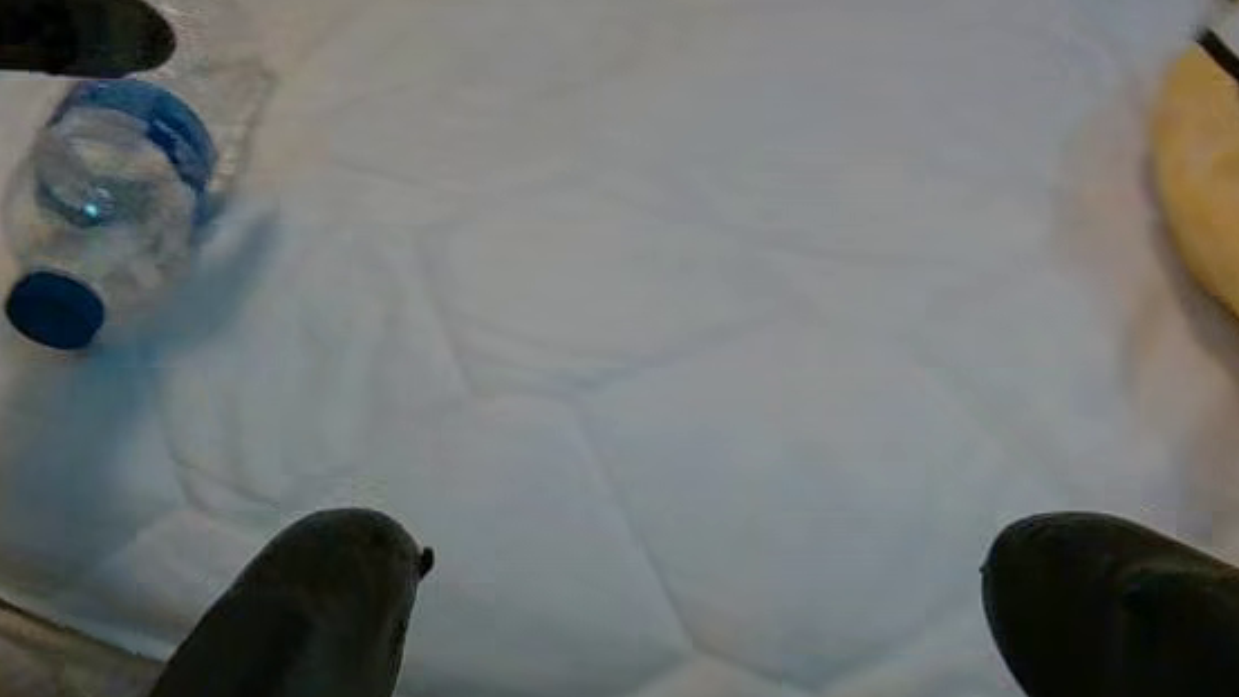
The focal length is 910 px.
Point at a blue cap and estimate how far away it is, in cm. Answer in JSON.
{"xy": [54, 305], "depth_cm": 32.2}
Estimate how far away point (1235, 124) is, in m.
0.287
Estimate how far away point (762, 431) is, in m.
0.275
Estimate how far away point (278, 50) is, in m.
0.479
